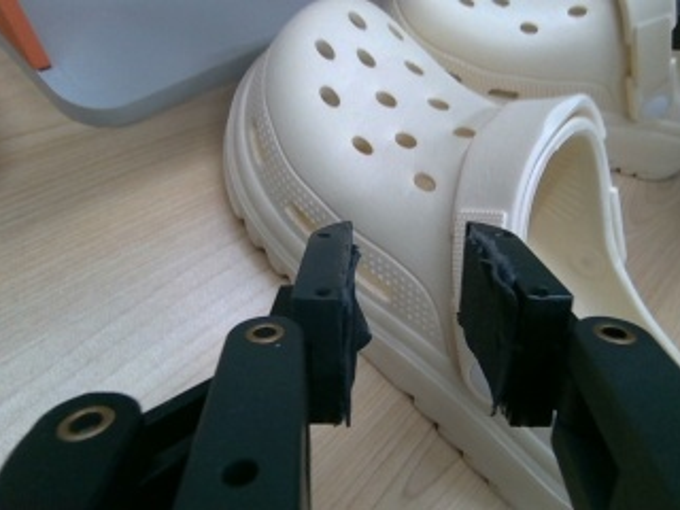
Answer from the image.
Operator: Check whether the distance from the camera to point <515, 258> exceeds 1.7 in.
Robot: yes
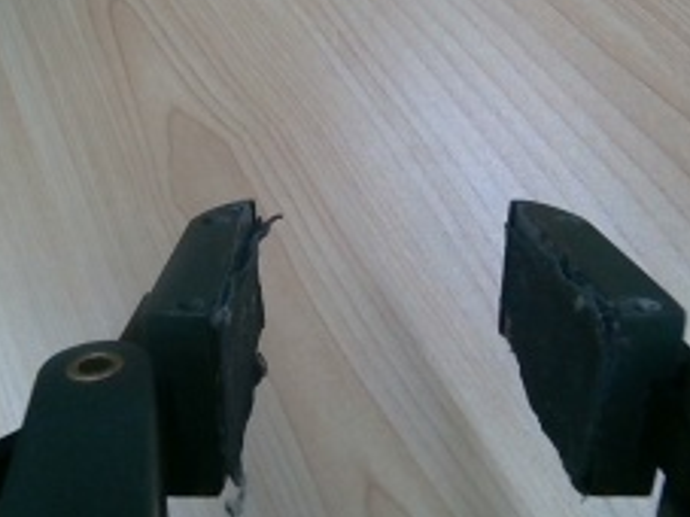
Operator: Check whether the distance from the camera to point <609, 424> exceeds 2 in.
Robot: yes
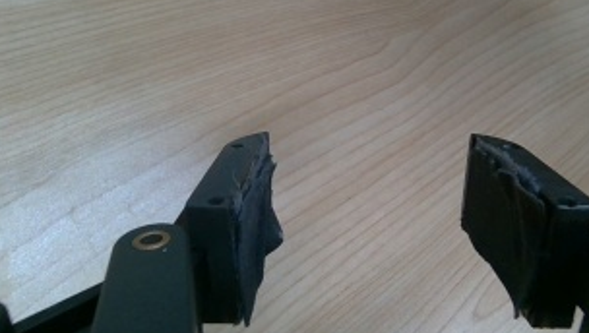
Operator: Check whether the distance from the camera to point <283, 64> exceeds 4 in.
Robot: yes
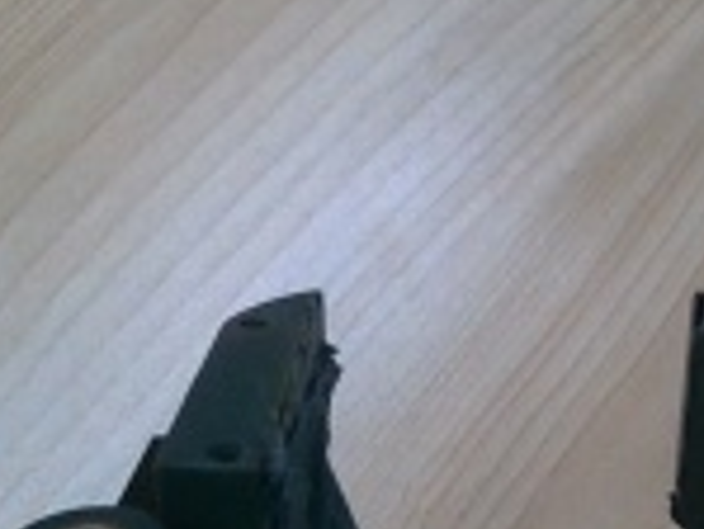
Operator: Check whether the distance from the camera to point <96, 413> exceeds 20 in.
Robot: no
